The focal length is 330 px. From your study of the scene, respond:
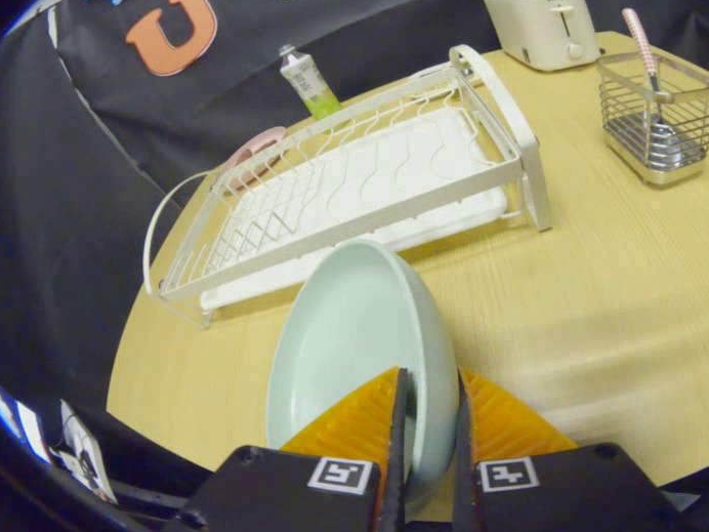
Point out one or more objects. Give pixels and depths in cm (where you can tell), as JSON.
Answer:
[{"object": "wire basket", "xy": [656, 122]}, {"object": "tube", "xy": [307, 82], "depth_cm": 47.4}, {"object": "pale green plate", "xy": [356, 336]}, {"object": "white dish rack", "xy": [372, 171], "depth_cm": 38.9}, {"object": "toaster", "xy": [542, 24], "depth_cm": 27.1}, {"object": "spoon", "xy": [645, 59]}]

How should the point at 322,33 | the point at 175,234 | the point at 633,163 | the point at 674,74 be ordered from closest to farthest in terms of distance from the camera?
the point at 633,163 < the point at 674,74 < the point at 322,33 < the point at 175,234

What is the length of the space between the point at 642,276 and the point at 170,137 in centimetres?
112.1

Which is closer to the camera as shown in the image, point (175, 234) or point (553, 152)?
point (553, 152)

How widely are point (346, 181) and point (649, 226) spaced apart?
13.24 inches

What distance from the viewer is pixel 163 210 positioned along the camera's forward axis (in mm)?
984

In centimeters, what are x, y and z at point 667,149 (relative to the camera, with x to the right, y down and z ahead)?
(25.1, -10.9, 16.1)

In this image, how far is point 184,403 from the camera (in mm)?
334

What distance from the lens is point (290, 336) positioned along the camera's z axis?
262 mm

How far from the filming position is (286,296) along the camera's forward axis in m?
0.34

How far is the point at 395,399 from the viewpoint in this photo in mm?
117

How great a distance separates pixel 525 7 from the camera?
0.882 ft

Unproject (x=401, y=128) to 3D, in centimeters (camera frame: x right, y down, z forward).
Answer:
(5.8, -22.0, 42.4)

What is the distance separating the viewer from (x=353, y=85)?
0.68 m

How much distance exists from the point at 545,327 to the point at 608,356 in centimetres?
4.9

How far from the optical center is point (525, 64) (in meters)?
0.42

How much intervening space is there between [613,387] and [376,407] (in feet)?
0.47

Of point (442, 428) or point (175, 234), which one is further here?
point (175, 234)
